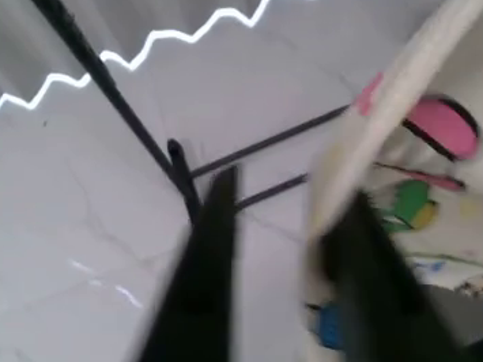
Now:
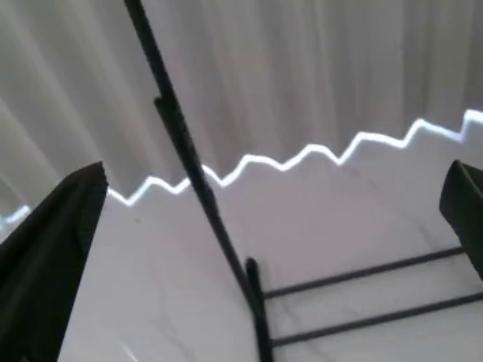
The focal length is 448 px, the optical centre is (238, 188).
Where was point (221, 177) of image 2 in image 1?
[128, 60]
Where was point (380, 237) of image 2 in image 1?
[301, 95]
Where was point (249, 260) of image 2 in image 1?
[171, 142]
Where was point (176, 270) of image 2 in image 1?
[96, 167]
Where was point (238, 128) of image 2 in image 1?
[137, 2]
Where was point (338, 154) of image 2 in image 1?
[248, 15]
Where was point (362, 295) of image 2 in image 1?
[290, 156]
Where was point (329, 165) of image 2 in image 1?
[241, 28]
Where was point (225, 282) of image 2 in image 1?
[150, 169]
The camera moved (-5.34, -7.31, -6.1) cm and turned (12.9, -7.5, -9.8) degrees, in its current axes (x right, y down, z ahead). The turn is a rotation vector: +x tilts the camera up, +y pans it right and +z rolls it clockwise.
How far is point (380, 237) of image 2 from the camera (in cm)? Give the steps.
In image 1: (301, 95)
Lens distortion: small
Without the rotation = (301, 95) rotated by (-12.9, 7.5, 9.8) degrees = (367, 213)
Disparity in y = 213 - 237 = -24 px
Pixels from centre = 213 - 188 = 25 px
Depth = (focal length * move down - pixels from centre * move ahead) / disparity = (448 * (-7.31) - 25 * (-6.1)) / (-24) = (-3274.88 - (-152.5)) / (-24) = -3122.38 / (-24) = 130.1 cm
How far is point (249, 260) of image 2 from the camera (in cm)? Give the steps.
In image 1: (171, 142)
Lens distortion: small
Without the rotation = (171, 142) rotated by (-12.9, 7.5, 9.8) degrees = (230, 237)
Disparity in y = 237 - 260 = -23 px
Pixels from centre = 237 - 188 = 49 px
Depth = (focal length * move down - pixels from centre * move ahead) / disparity = (448 * (-7.31) - 49 * (-6.1)) / (-23) = (-3274.88 - (-298.9)) / (-23) = -2975.98 / (-23) = 129.4 cm
